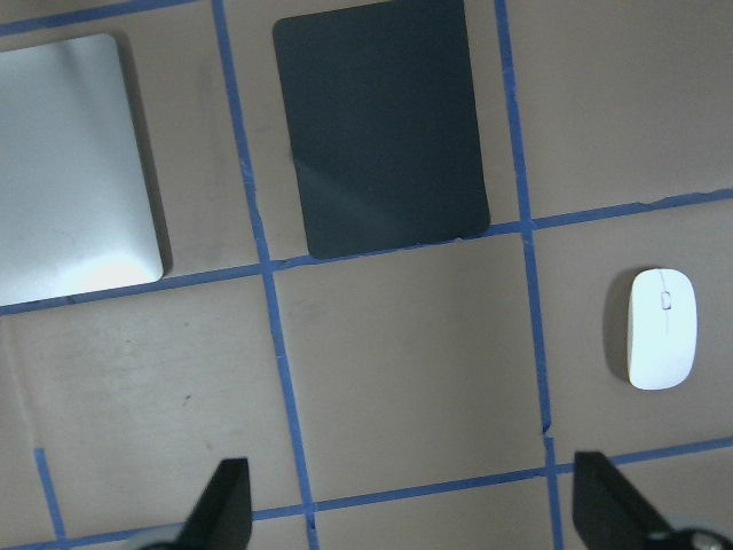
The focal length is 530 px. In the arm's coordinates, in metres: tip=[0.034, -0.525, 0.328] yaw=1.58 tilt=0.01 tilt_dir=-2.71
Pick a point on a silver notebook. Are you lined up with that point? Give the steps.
Silver notebook: pixel (77, 229)
Spot straight below the gripper: (385, 309)
Gap right in the image: about -0.272 m
Gap up in the image: about 0.078 m
Image right, in the arm's axes = (cos(yaw), sin(yaw)) = (cos(1.58), sin(1.58)) = (-0.009, 1.000)
Image up, in the arm's axes = (-sin(yaw), cos(yaw)) = (-1.000, -0.009)
Move = gap right * image right + gap up * image up = -0.272 * (-0.009, 1.000) + 0.078 * (-1.000, -0.009) = (-0.076, -0.273) m
Goal = tip + move = (0.034, -0.525) + (-0.076, -0.273) = (-0.042, -0.798) m
Length of the move = sqrt((-0.076)^2 + (-0.273)^2) = 0.283 m
Lined up (within 0.02 m)? 0.283 >= 0.02, so no
